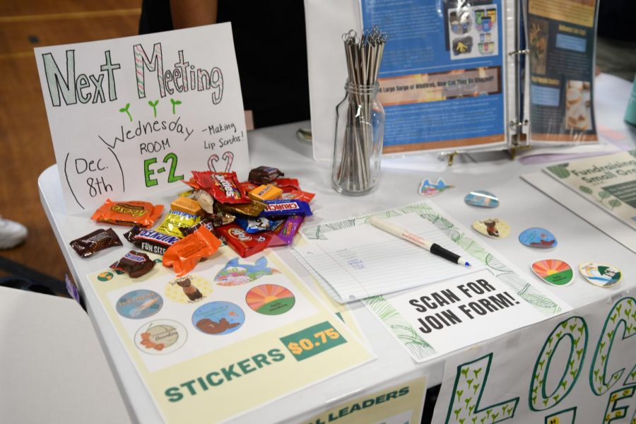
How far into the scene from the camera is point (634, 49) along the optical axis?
2.08 m

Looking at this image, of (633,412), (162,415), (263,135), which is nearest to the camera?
(162,415)

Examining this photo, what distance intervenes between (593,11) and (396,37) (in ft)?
1.53

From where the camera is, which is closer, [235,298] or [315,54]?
[235,298]

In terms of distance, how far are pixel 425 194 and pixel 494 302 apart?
324mm

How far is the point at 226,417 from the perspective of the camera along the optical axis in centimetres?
64

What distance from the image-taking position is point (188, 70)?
3.35ft

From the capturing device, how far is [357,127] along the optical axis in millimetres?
1034

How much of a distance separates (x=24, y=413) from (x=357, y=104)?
0.75 m

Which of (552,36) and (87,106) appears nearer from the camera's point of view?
(87,106)

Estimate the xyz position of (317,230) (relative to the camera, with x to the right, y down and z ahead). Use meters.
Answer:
(0.00, 0.03, 0.98)

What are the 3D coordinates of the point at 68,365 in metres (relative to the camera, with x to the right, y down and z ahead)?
(-0.43, 0.27, 1.00)

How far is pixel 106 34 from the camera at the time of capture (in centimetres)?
415

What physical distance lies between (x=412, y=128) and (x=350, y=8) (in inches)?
10.5

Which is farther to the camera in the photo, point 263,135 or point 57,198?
point 263,135

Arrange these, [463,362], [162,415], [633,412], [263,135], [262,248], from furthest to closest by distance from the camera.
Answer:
[263,135] > [633,412] > [262,248] > [463,362] > [162,415]

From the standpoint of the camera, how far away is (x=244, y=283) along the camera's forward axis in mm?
840

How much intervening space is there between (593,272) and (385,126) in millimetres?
486

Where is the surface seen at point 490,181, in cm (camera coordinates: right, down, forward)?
(35, -6, 116)

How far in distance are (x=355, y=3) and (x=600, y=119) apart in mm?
701

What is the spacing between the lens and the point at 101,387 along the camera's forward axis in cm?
98

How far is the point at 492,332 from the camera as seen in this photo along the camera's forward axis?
30.6 inches

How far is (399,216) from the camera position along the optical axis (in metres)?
1.03
